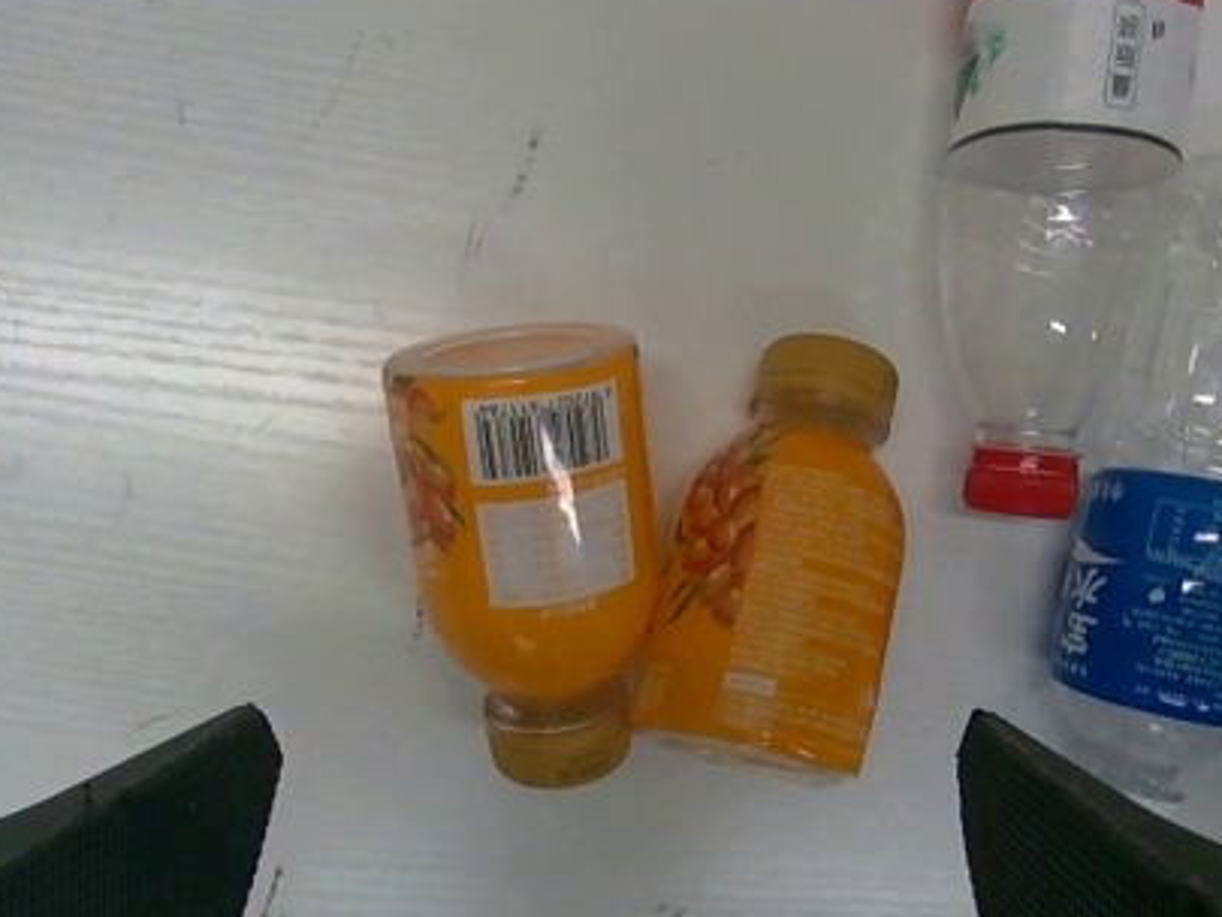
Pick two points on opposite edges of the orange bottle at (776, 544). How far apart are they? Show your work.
Real span ≈ 5.8 cm
Edges: (679, 524), (901, 571)
Span in pixels = √((901 − 679)² + (571 − 524)²) = 227 px
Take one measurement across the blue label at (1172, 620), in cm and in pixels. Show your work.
Real span ≈ 6.6 cm
Edges: (1147, 709), (1212, 480)
Span in pixels = √((1212 − 1147)² + (709 − 480)²) = 238 px
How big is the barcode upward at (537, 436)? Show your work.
Real span ≈ 3.4 cm
Edges: (471, 446), (617, 425)
Span in pixels = √((617 − 471)² + (446 − 425)²) = 148 px
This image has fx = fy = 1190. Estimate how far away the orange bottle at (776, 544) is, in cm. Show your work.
Depth = focal length × real span / span in pixels = 1190 × 5.8 / 227 = 30.4 cm
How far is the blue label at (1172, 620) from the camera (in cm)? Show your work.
Depth = focal length × real span / span in pixels = 1190 × 6.6 / 238 = 33.0 cm
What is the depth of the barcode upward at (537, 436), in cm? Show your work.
Depth = focal length × real span / span in pixels = 1190 × 3.4 / 148 = 27.3 cm
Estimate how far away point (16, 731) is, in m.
0.319
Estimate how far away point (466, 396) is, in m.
0.265
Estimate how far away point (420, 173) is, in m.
0.324
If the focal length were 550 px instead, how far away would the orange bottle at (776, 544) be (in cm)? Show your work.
Depth = focal length × real span / span in pixels = 550 × 5.8 / 227 = 14.1 cm
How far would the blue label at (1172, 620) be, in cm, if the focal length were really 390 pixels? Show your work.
Depth = focal length × real span / span in pixels = 390 × 6.6 / 238 = 10.8 cm
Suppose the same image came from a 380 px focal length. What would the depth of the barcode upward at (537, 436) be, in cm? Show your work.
Depth = focal length × real span / span in pixels = 380 × 3.4 / 148 = 8.7 cm
